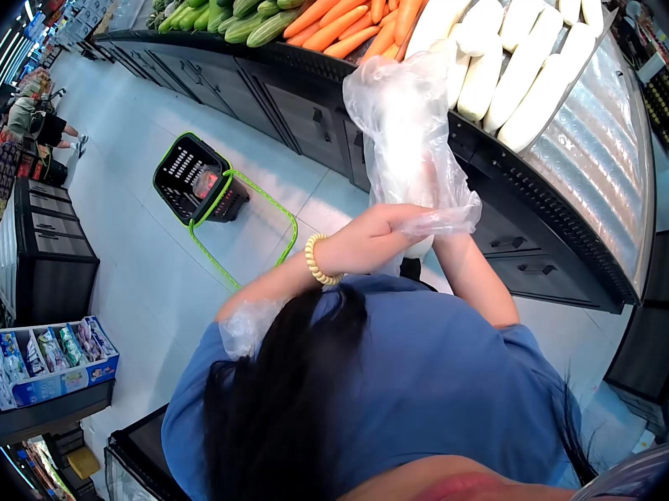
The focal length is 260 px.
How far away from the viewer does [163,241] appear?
1.560 metres

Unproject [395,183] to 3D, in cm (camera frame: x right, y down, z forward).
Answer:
(6.7, -7.3, 26.9)

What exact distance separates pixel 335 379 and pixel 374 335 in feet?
0.193

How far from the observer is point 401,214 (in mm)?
238

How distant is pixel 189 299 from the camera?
1.607 meters

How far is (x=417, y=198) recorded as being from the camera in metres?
0.263

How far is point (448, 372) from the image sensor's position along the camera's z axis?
0.183 metres

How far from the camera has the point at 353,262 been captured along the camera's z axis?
0.779 feet

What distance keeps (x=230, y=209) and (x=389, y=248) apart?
1295 mm

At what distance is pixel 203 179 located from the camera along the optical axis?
1.386 metres

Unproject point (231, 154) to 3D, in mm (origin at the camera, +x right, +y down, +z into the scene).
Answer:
(-686, -638, 1532)

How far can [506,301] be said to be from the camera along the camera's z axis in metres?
0.319

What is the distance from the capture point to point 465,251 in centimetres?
32.9

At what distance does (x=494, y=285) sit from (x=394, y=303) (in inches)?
6.88

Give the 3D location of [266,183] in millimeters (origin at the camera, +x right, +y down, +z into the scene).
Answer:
(-418, -406, 1497)
